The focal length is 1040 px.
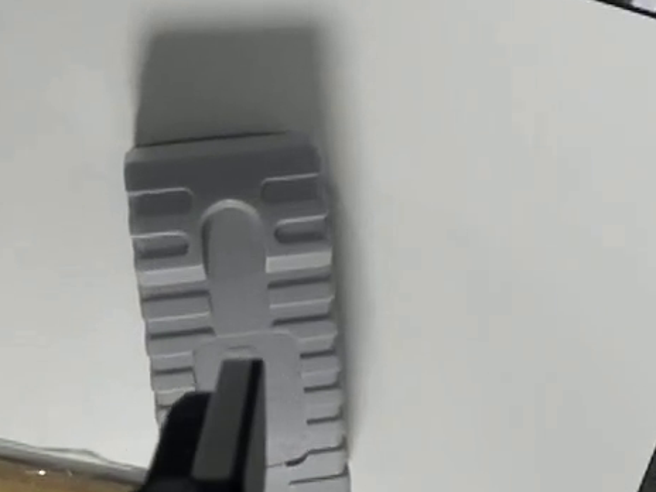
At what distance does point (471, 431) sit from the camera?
34.3 centimetres

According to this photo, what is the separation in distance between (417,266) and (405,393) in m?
0.04

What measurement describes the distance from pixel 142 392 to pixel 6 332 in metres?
0.05

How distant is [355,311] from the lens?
0.33 meters

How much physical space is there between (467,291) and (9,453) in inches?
6.16

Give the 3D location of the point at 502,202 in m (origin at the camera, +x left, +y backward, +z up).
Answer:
(-0.055, -0.321, 0.013)

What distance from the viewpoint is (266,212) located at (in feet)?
0.89

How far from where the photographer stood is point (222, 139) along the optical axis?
291 mm

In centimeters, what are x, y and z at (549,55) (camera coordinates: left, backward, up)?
(-6.7, -31.0, 5.7)

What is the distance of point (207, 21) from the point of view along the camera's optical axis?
29.9 cm

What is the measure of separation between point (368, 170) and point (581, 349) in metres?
0.09

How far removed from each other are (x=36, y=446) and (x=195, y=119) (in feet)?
0.39

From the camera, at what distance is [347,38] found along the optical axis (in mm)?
304

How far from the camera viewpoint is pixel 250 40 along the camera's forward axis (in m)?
0.30

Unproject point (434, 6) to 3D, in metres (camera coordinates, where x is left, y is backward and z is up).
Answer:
(-0.031, -0.303, 0.070)

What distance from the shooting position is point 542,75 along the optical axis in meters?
0.31

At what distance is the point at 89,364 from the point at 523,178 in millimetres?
148

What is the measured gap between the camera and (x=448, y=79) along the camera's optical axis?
0.31 meters
